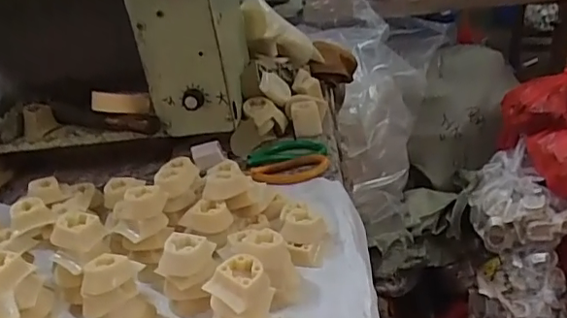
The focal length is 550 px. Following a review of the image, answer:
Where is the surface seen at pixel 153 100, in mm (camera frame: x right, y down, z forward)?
(-167, -76, 708)

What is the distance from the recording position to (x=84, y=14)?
2.346 ft

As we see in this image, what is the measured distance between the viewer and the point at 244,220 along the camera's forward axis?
0.559 meters

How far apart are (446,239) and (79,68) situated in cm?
89.3

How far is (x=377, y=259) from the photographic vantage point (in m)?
1.130

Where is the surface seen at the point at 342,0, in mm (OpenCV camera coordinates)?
(166, -448, 1547)

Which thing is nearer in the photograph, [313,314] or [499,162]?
[313,314]

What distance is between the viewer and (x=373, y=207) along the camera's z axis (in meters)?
1.191

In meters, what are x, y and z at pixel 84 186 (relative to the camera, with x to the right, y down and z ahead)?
(-0.233, 0.032, 0.643)

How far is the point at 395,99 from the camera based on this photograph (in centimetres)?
129.9

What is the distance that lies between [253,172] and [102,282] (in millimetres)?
267

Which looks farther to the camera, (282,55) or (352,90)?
(352,90)

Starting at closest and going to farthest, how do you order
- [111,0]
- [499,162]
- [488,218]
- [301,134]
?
[111,0] < [301,134] < [488,218] < [499,162]

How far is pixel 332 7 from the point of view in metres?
1.500

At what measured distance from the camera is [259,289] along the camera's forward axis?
411 millimetres

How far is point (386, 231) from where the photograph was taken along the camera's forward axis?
1.171 m

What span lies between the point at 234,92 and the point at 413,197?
703 millimetres

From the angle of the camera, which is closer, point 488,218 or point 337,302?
point 337,302

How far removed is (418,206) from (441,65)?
1.559ft

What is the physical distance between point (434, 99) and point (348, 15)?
341 millimetres

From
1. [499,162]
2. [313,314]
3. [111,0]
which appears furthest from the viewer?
[499,162]

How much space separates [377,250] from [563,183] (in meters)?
0.418

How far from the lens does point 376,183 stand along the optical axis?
1.203m
